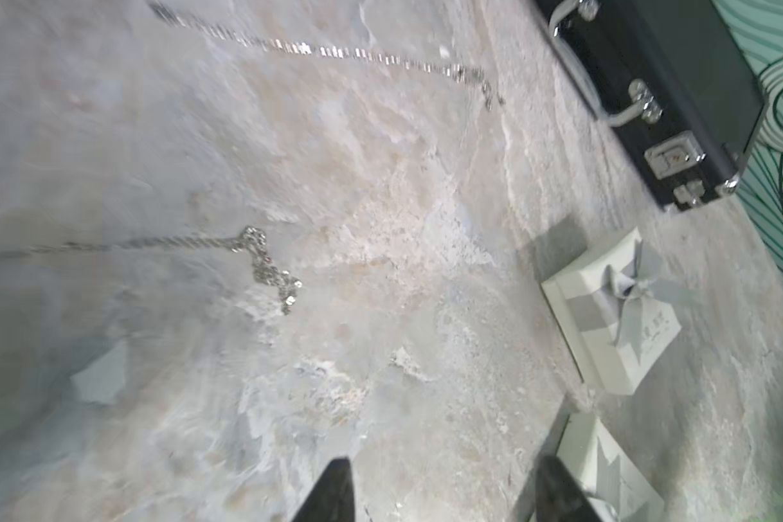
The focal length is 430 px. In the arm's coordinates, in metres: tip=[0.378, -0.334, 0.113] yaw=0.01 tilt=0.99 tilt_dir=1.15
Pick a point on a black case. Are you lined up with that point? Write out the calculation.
Black case: at (647, 51)
Where the gripper would land if lowered straight down: (306, 447)
Gap right in the picture ≈ 0.218 m
Gap up in the picture ≈ 0.256 m
Picture right, in the arm's axes = (cos(yaw), sin(yaw)) = (cos(0.01), sin(0.01)) = (1.000, 0.010)
Picture up, in the arm's axes = (-sin(yaw), cos(yaw)) = (-0.010, 1.000)
Move = gap right × picture right + gap up × picture up = 0.218 × (1.000, 0.010) + 0.256 × (-0.010, 1.000) = (0.215, 0.258) m
Target = tip + move = (0.378, -0.334) + (0.215, 0.258) = (0.593, -0.076) m
Distance to move = √(0.215² + 0.258²) = 0.336 m
Lined up (within 0.02 m)? 0.336 ≥ 0.02, so no
